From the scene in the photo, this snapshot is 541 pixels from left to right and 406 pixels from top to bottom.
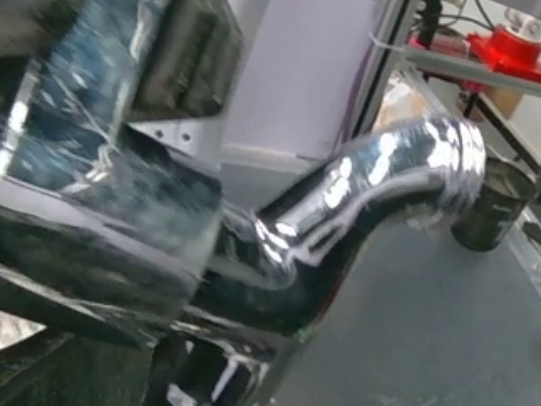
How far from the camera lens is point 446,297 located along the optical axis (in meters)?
0.756

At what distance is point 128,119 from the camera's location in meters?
0.093

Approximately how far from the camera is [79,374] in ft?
0.384

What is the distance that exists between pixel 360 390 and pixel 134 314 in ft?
1.779

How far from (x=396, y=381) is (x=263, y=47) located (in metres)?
0.404

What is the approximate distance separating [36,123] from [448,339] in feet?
2.168

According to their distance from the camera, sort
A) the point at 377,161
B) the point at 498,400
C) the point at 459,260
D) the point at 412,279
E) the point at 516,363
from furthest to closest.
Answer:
the point at 459,260 > the point at 412,279 > the point at 516,363 > the point at 498,400 > the point at 377,161

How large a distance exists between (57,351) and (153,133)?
0.125 ft

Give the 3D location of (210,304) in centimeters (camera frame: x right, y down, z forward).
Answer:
(-0.8, 1.4, 10.2)

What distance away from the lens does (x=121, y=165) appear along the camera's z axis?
0.091 meters

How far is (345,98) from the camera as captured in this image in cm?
86.8

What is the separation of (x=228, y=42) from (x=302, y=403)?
51.8cm

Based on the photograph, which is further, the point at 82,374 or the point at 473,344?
the point at 473,344

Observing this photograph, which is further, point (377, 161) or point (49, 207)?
point (377, 161)

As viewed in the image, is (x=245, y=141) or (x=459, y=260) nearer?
(x=459, y=260)

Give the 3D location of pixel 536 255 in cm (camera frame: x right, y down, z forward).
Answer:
(33.9, 6.7, 88.3)

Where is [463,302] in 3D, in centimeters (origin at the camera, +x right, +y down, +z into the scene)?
(20.7, 10.7, 75.7)

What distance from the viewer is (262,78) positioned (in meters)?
0.850

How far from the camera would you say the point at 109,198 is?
9.0 cm

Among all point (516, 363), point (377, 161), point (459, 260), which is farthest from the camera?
point (459, 260)

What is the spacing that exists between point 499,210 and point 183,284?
0.753 meters

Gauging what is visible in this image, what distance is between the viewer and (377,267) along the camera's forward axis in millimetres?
769

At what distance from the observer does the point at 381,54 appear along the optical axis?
81.1cm
